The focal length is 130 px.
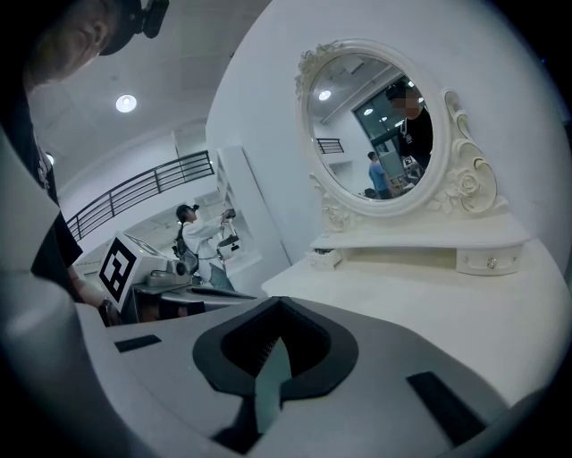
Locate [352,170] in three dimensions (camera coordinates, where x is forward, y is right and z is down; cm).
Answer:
(49.3, 27.5, -24.0)

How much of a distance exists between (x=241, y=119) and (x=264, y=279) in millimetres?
1525

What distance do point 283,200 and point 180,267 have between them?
90.9 centimetres

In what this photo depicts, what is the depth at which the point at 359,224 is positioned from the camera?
52.3 centimetres

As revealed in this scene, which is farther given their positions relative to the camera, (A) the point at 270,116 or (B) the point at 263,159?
(B) the point at 263,159

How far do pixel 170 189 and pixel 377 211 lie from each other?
157.74 inches

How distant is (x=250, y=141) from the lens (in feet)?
3.455

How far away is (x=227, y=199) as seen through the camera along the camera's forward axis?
156.3 centimetres

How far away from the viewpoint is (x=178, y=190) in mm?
2783

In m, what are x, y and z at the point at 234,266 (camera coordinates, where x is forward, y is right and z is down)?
(1.376, -0.542, 0.396)

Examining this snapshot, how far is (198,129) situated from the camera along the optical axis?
3.175 meters

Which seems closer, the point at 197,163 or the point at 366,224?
the point at 366,224

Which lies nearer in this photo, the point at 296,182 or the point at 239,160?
the point at 296,182

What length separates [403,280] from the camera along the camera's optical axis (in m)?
0.286

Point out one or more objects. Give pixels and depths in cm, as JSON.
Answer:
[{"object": "drawer", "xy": [323, 258], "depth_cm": 51.5}]

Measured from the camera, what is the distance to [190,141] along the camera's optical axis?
3127mm

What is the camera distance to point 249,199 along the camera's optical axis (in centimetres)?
123.6

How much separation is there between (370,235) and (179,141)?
16.415ft
